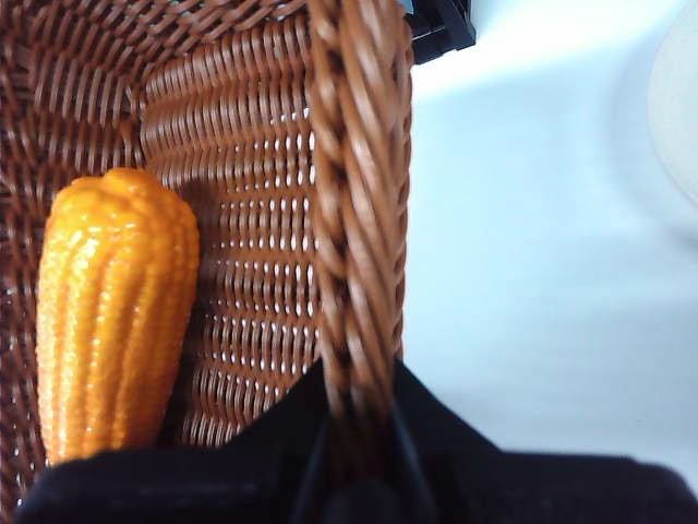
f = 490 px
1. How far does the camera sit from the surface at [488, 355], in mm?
296
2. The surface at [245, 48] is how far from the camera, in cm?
18.4
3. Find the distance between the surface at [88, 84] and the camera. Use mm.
221
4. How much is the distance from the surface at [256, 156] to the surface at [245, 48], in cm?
4.1
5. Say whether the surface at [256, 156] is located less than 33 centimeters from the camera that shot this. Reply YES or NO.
YES.
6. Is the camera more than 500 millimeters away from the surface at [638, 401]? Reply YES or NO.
NO.
